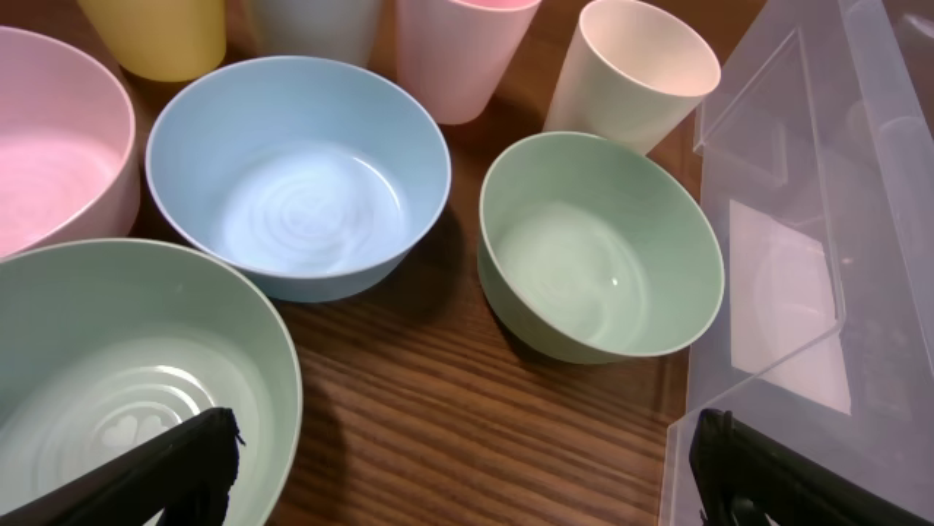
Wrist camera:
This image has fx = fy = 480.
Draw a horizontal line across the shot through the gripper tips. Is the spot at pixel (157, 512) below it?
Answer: yep
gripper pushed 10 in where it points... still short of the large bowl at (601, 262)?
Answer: nope
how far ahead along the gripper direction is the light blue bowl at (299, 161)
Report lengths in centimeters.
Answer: 17.5 cm
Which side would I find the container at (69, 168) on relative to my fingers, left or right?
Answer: left
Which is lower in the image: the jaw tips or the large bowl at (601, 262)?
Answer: the jaw tips
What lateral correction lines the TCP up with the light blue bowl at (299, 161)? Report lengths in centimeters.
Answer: left 8.8 cm
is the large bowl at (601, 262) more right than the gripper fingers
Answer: yep
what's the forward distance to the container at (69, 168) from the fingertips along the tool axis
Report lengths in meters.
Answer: 0.140 m
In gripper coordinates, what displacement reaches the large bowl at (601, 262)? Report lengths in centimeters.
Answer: right 7.4 cm; down 4.2 cm; forward 16.5 cm
